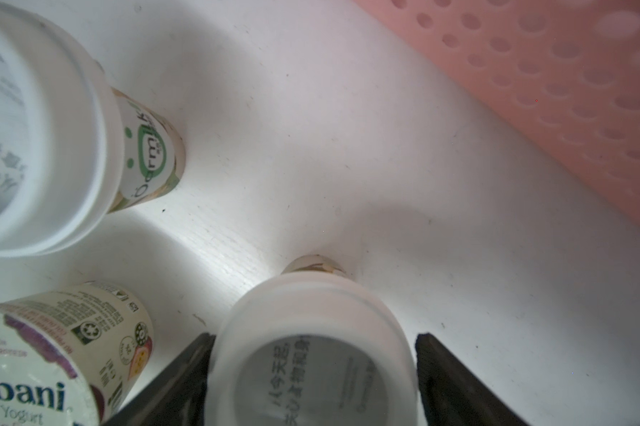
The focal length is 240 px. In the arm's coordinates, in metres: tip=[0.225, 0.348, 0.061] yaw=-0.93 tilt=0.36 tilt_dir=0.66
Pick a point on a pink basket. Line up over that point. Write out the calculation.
Pink basket: at (552, 57)
Spot straight below the gripper: (311, 290)
Gap right in the picture ~ 0.089 m
Gap up in the picture ~ 0.104 m
Picture right, in the arm's axes = (cos(yaw), sin(yaw)) = (cos(-0.93), sin(-0.93)) = (0.598, -0.802)
Picture up, in the arm's axes = (-sin(yaw), cos(yaw)) = (0.802, 0.598)
Move = gap right * picture right + gap up * picture up = 0.089 * (0.598, -0.802) + 0.104 * (0.802, 0.598) = (0.137, -0.009) m
Target = tip + move = (0.225, 0.348) + (0.137, -0.009) = (0.362, 0.339) m
Length of the move = sqrt(0.137**2 + (-0.009)**2) = 0.137 m
Lined up to begin with (within 0.02 m)? 0.137 >= 0.02, so no
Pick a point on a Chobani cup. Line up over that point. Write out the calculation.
Chobani cup: at (59, 349)
Spot straight below the gripper: (311, 290)
Gap right in the picture ~ -0.099 m
Gap up in the picture ~ -0.001 m
Picture right, in the arm's axes = (cos(yaw), sin(yaw)) = (cos(-0.93), sin(-0.93)) = (0.598, -0.802)
Picture up, in the arm's axes = (-sin(yaw), cos(yaw)) = (0.802, 0.598)
Move = gap right * picture right + gap up * picture up = -0.099 * (0.598, -0.802) + (-0.001) * (0.802, 0.598) = (-0.060, 0.079) m
Target = tip + move = (0.225, 0.348) + (-0.060, 0.079) = (0.165, 0.427) m
Length of the move = sqrt((-0.060)**2 + 0.079**2) = 0.099 m
Lined up to begin with (within 0.02 m)? 0.099 >= 0.02, so no
